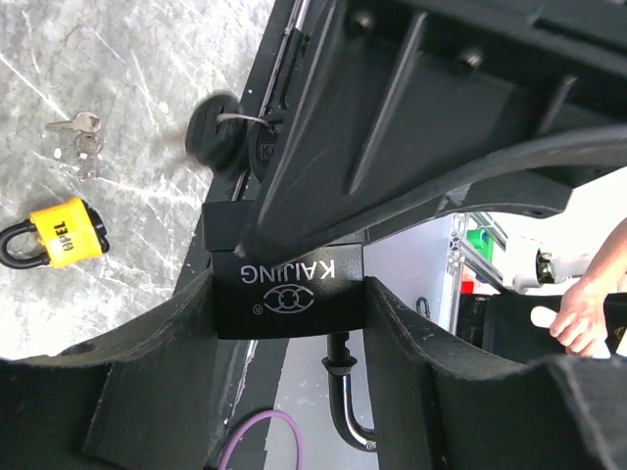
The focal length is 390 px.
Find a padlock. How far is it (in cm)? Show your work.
Location: (71, 229)
Opposite edges: (43, 210), (59, 267)
Size in pixels = √((59 - 43)² + (267 - 210)²) = 59 px
Actual size ≈ 4.4 cm
Depth = focal length · actual size / size in pixels = 390 · 4.4 / 59 = 29.1 cm
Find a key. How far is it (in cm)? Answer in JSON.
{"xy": [88, 122], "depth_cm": 32.3}
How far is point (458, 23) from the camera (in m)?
0.089
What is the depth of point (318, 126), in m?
0.106
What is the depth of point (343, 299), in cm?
13.2
